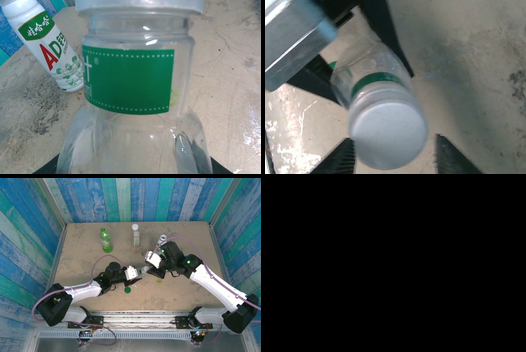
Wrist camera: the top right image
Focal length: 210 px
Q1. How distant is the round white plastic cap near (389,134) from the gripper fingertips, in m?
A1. about 0.007 m

